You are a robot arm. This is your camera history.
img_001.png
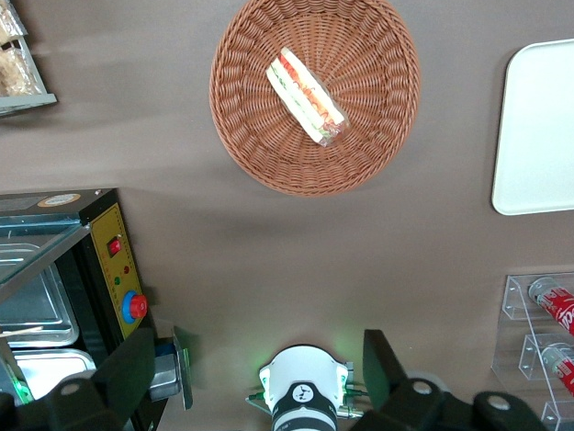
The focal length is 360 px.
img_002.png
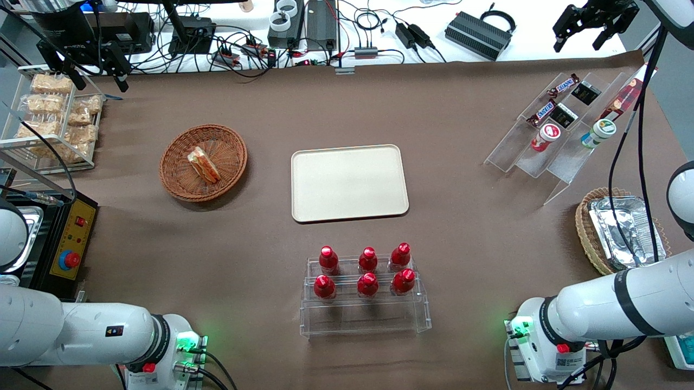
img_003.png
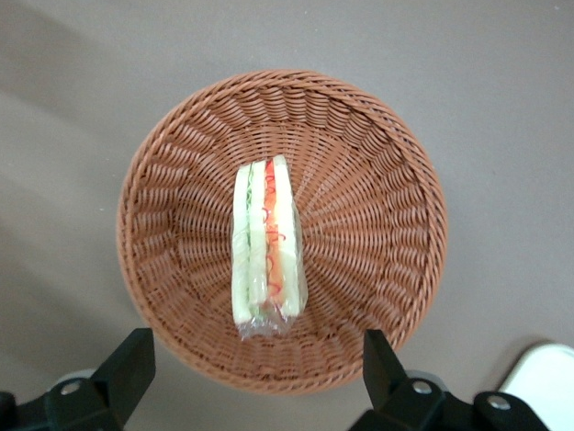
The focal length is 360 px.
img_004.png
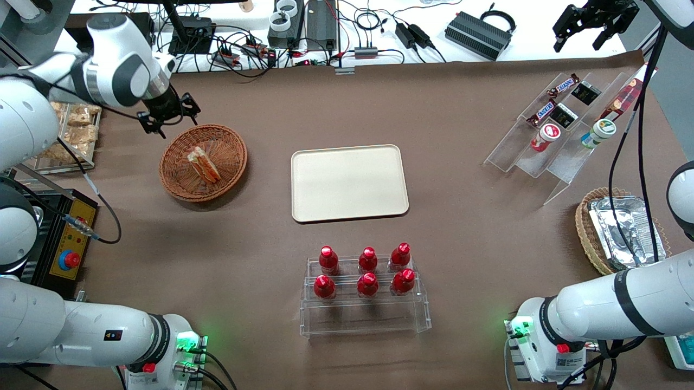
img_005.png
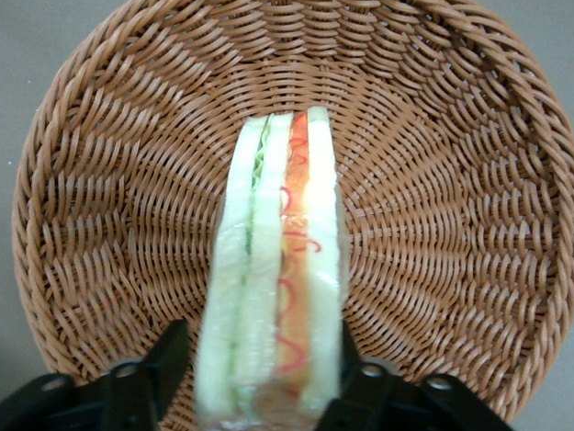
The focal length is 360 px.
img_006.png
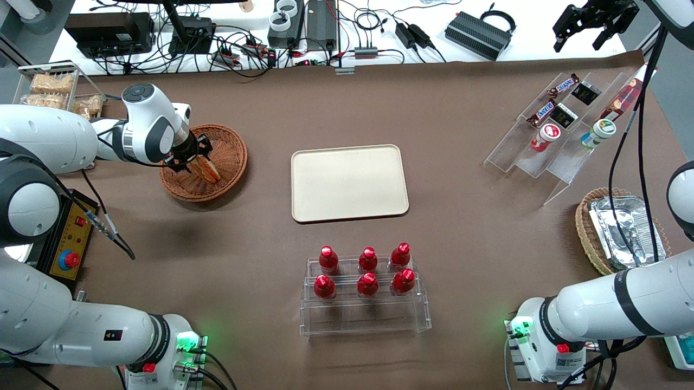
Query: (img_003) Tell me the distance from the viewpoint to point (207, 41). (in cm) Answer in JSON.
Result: {"answer_cm": 34.9}
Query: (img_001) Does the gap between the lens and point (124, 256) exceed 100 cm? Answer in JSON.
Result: {"answer": false}
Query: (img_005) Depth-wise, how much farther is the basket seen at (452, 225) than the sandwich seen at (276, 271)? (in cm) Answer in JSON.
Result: {"answer_cm": 8.5}
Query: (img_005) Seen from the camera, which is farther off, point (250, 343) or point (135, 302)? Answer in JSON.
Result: {"answer": "point (135, 302)"}
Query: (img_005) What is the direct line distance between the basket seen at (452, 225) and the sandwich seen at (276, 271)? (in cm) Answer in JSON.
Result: {"answer_cm": 13.7}
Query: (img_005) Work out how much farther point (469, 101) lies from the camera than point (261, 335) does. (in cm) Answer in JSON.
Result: {"answer_cm": 7.0}
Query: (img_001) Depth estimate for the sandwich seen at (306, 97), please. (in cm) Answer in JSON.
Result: {"answer_cm": 46.1}
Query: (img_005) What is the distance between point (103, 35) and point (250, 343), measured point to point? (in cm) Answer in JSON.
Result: {"answer_cm": 15.9}
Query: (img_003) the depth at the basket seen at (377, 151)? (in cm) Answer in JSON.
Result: {"answer_cm": 32.5}
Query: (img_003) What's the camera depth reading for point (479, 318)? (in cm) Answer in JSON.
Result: {"answer_cm": 37.3}
